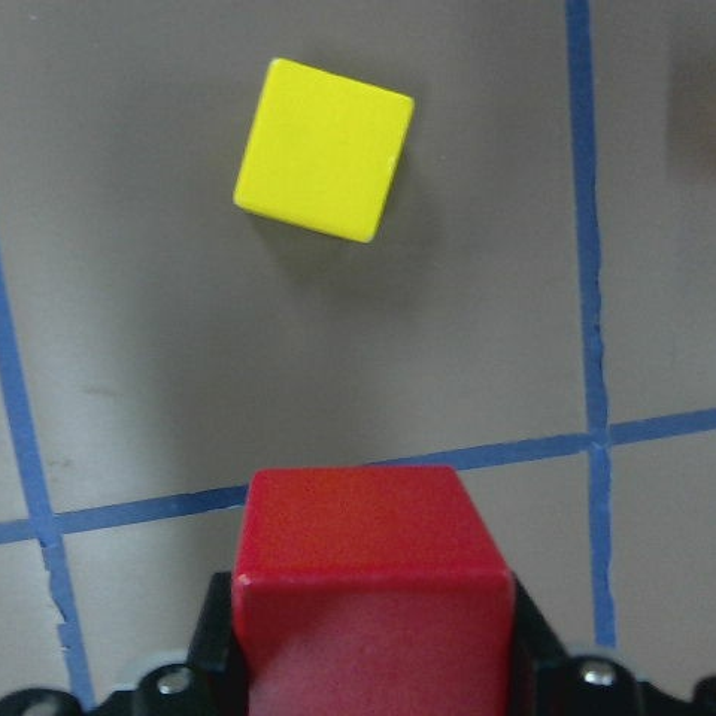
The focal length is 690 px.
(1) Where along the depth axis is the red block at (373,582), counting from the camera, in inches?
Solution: 4.6 inches
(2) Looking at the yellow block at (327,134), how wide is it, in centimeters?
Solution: 4.9 centimeters
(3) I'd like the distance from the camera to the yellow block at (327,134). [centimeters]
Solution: 22.9 centimeters
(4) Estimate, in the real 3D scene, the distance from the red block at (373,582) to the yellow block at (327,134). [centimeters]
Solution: 15.8 centimeters
